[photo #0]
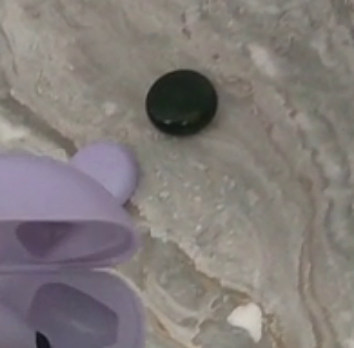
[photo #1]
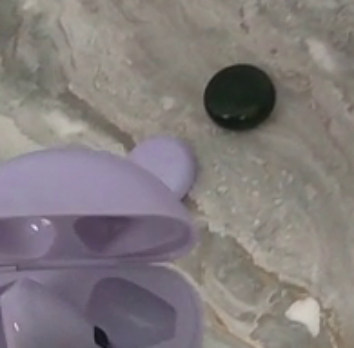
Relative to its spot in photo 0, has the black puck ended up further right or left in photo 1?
right

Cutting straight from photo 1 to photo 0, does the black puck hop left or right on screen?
left

